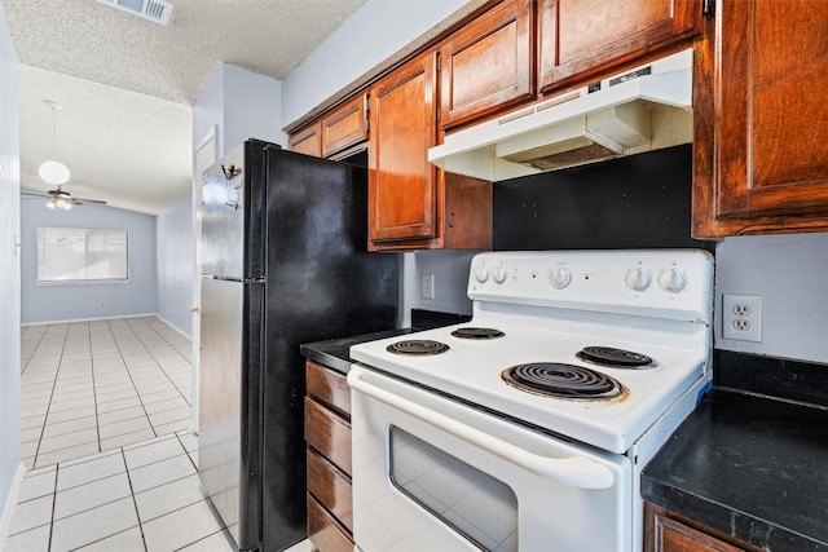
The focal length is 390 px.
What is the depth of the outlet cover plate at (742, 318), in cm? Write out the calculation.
Edges: (742, 294), (742, 341)
Real size ≈ 12.4 cm
Size in the image = 341 - 294 = 47 px
Distance = focal length × real size / size in the image = 390 × 12.4 / 47 = 102.9 cm
